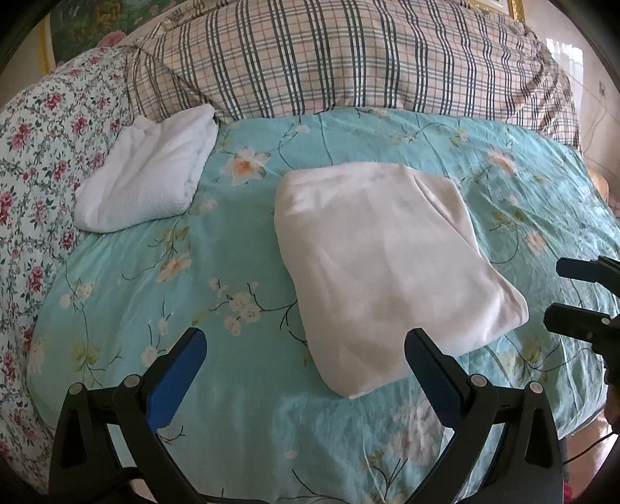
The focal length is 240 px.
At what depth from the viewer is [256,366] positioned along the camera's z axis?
0.746 feet

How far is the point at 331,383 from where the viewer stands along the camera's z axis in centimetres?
17.5

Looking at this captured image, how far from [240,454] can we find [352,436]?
0.354 ft

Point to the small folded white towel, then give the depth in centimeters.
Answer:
(151,175), 37.4 centimeters

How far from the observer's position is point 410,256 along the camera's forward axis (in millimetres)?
234

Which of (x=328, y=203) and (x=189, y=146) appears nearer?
(x=328, y=203)

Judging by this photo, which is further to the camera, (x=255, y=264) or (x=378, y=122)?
(x=378, y=122)

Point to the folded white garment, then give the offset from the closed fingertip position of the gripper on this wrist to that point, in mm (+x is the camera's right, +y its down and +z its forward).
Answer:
[388,268], offset (80, -27, 92)

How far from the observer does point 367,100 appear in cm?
48.2

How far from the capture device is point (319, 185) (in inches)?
11.87

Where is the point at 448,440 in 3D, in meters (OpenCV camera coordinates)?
(0.137, 0.172, 0.149)

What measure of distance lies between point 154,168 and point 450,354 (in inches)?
21.18

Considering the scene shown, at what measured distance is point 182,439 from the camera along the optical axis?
176 millimetres

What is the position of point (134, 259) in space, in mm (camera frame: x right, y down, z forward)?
(-300, 0, 345)

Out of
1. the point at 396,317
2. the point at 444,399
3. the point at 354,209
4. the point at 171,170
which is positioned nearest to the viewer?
the point at 444,399

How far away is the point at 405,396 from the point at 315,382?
89mm

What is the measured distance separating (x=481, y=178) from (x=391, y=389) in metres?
0.46

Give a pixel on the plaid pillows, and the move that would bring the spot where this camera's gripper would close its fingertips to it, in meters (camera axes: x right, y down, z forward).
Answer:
(349, 62), offset (0.100, -0.482, 0.271)

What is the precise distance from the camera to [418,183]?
313mm

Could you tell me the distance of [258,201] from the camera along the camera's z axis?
1.278ft
